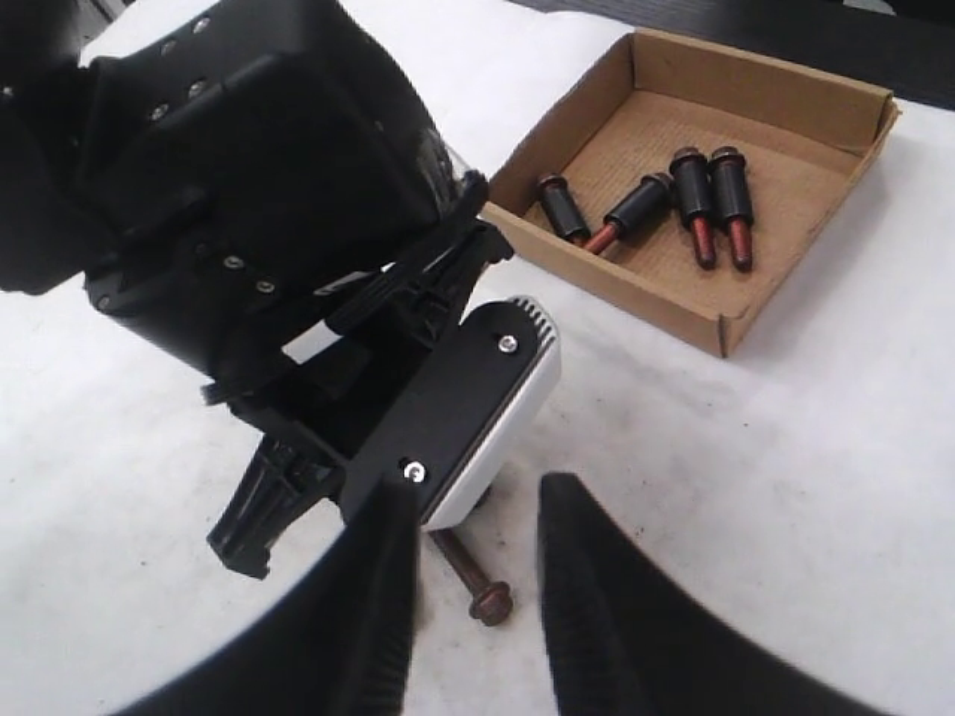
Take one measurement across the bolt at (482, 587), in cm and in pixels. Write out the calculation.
Actual span ≈ 4.2 cm
Edge pixels: (459, 539), (500, 623)
Apparent span = sqrt((500 - 459)^2 + (623 - 539)^2) = 93 px
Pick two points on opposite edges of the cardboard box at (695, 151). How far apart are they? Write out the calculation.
Actual span ≈ 15.9 cm
Edge pixels: (593, 291), (764, 58)
Apparent span = sqrt((764 - 593)^2 + (291 - 58)^2) = 289 px
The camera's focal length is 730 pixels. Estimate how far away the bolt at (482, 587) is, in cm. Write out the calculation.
Distance from the camera = focal length * actual span / apparent span = 730 * 4.2 / 93 = 33.0 cm
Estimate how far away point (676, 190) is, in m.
0.401
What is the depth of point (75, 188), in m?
0.183
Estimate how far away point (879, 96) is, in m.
0.364
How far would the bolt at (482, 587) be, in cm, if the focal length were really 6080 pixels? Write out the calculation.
Distance from the camera = focal length * actual span / apparent span = 6080 * 4.2 / 93 = 274.6 cm
